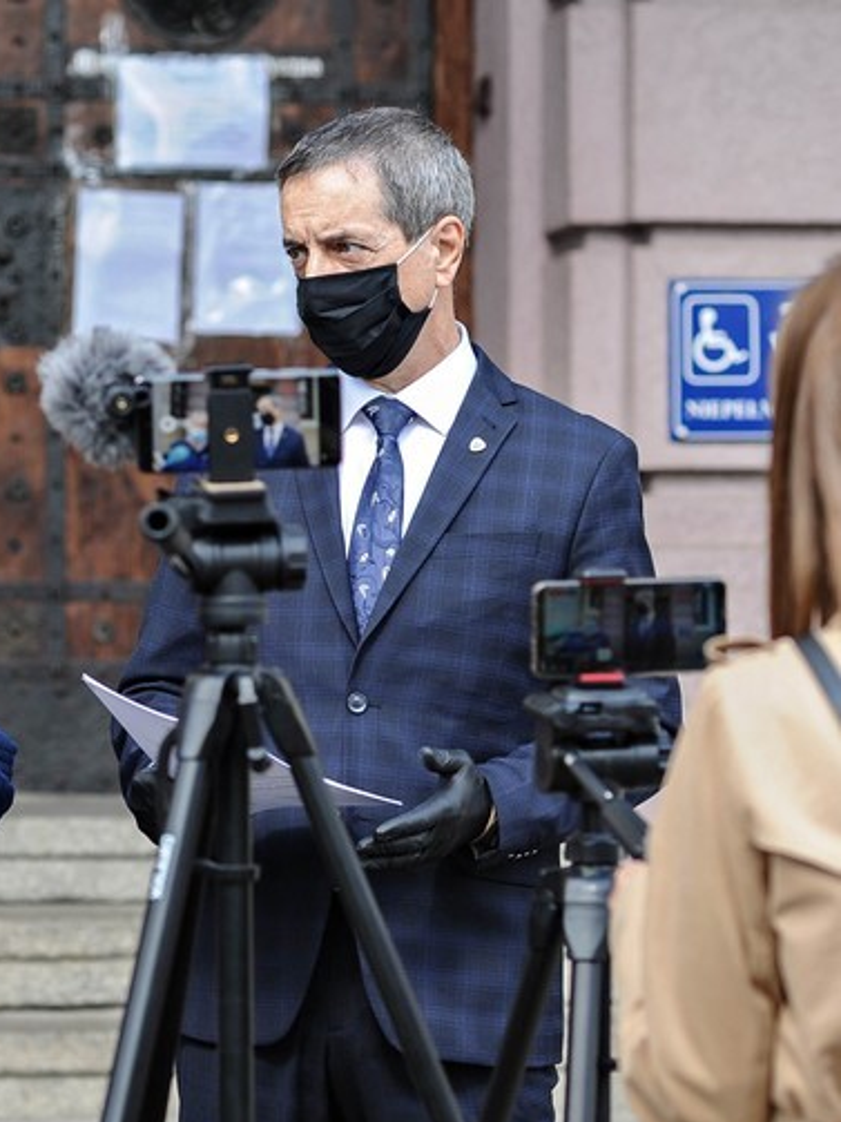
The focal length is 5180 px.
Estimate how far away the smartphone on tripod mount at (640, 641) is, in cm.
568.4
